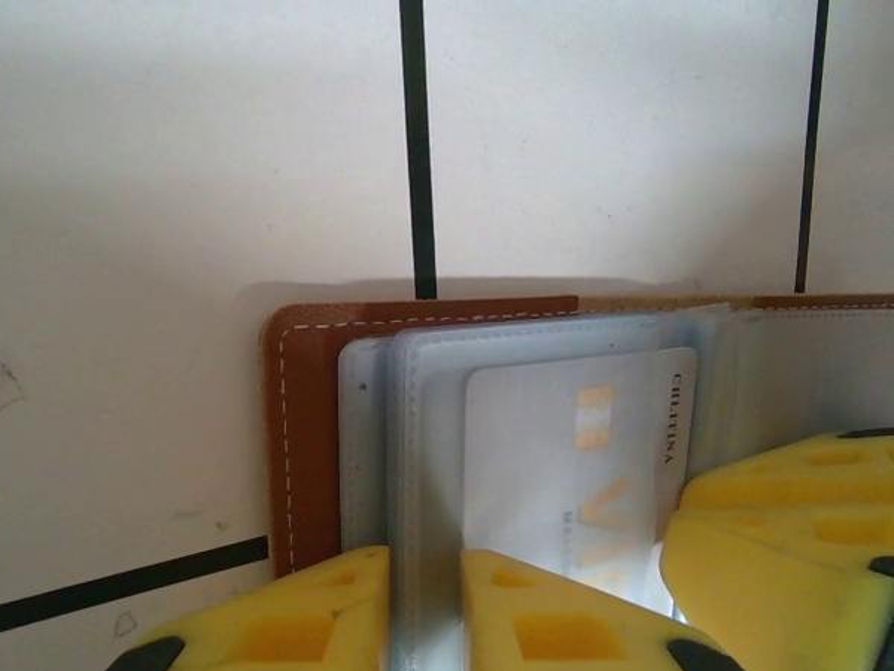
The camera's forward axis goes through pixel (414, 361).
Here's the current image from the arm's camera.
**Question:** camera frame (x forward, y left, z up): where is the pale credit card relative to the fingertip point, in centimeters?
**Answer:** [0.7, -2.6, 2.0]

